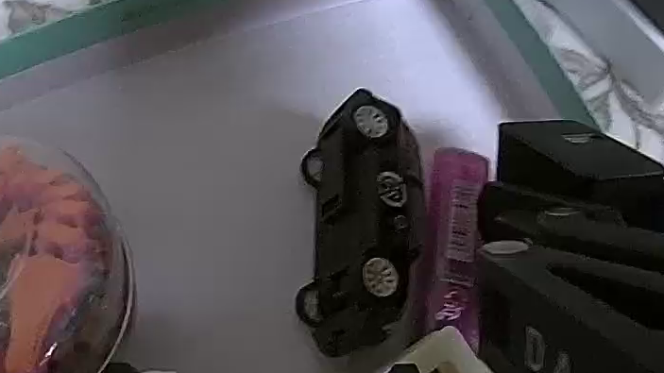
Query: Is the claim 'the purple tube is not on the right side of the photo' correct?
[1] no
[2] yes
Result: [1]
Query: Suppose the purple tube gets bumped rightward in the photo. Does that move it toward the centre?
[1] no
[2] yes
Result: [1]
